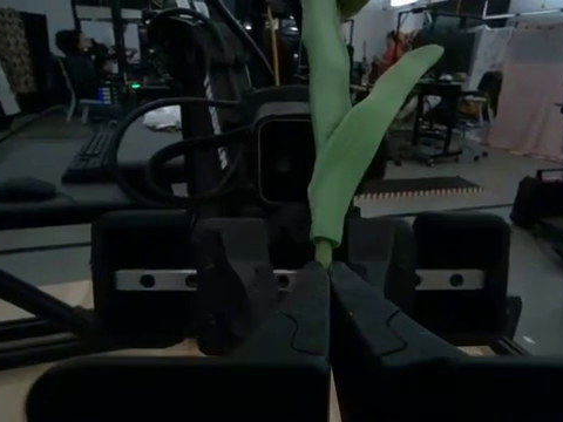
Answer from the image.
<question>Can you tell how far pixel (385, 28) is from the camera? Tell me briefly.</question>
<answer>The estimated depth of pixel (385, 28) from the camera is 5.022 metres.</answer>
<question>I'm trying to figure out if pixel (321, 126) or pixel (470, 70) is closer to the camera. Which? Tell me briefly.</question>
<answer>Between pixel (321, 126) and pixel (470, 70), the lens is nearest to pixel (321, 126).</answer>
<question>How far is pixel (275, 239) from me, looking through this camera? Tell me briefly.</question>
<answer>Pixel (275, 239) has a depth from the camera of 0.181 metres.</answer>
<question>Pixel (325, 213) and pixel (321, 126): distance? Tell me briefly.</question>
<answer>Measured point to point, pixel (325, 213) and pixel (321, 126) are 0.035 metres apart.</answer>
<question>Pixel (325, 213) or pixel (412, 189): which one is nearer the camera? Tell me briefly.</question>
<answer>Of the two, pixel (325, 213) and pixel (412, 189), the one nearest the camera is pixel (325, 213).</answer>
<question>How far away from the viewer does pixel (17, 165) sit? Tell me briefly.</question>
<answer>Pixel (17, 165) lies at roughly 0.950 metres from the camera.</answer>
